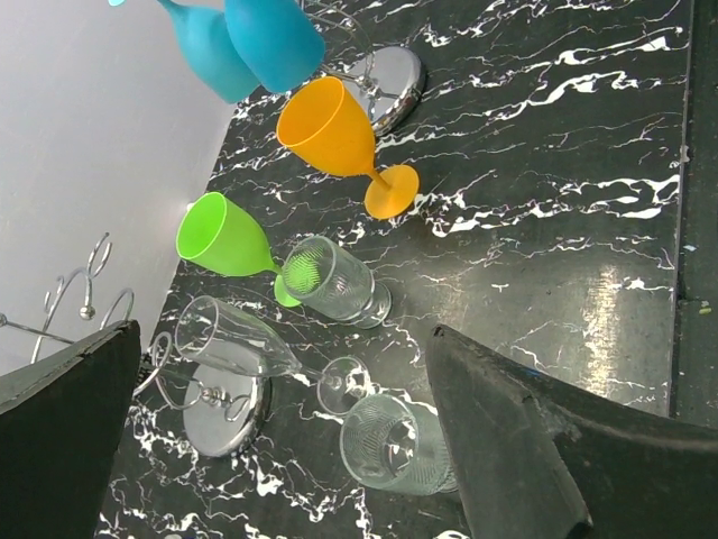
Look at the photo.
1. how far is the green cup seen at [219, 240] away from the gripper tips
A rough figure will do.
My estimate: 0.38 metres.
